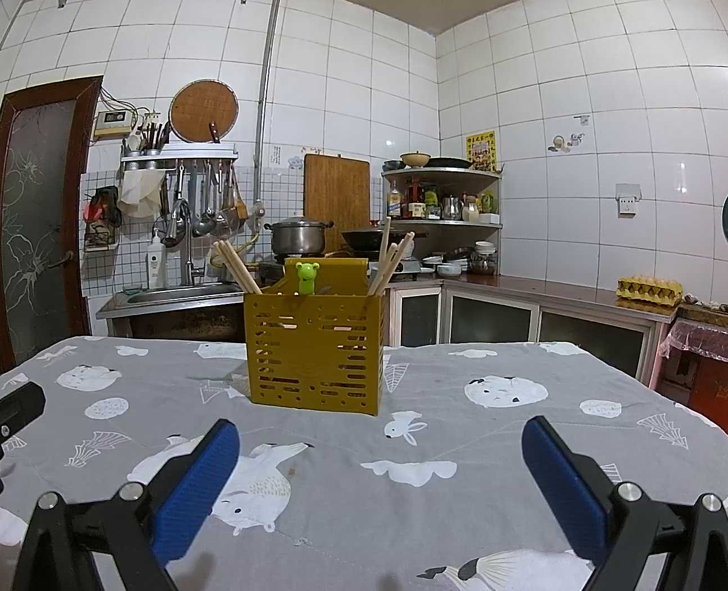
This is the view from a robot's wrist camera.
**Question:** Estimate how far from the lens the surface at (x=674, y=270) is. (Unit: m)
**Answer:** 1.142 meters

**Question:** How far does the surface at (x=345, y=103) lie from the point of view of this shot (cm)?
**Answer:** 191.7 centimeters

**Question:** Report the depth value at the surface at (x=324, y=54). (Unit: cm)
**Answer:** 178.0 centimeters

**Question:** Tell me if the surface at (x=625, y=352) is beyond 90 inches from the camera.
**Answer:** no

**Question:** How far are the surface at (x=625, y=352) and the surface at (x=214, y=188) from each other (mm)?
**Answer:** 1920 millimeters

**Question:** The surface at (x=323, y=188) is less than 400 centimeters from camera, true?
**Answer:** yes

